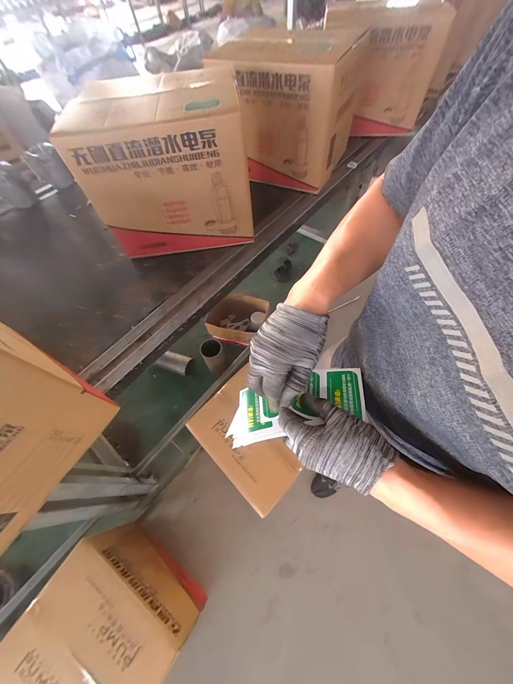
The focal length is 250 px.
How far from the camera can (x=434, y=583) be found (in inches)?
37.41

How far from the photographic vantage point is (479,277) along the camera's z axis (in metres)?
0.177

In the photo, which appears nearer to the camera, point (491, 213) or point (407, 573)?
point (491, 213)

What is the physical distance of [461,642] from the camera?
0.889 m

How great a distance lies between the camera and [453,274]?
19.6 cm

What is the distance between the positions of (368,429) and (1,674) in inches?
47.94

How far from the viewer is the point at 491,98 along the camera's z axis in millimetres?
182

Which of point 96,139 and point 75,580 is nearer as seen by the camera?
point 96,139

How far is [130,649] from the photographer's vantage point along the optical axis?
693 mm

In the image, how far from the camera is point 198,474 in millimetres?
1219

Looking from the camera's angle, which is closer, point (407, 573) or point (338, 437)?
point (338, 437)

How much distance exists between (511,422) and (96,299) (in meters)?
1.127

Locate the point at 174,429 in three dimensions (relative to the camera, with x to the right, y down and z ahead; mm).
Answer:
(-385, 410, 1161)

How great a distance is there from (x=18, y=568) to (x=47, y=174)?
64.56 inches

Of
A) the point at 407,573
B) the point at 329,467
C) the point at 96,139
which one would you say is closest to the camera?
the point at 329,467

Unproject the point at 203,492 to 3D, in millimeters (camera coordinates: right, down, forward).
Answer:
(-254, 718, 1186)

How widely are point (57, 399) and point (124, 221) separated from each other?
549 millimetres

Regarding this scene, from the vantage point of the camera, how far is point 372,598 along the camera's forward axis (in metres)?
0.977

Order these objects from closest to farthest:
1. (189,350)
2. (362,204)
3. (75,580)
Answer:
1. (362,204)
2. (75,580)
3. (189,350)

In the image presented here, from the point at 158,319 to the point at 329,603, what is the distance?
1266 millimetres

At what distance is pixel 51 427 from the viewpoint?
454 millimetres

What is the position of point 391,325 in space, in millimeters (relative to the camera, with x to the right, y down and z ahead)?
(160, -20, 294)

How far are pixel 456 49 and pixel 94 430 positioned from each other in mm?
2211
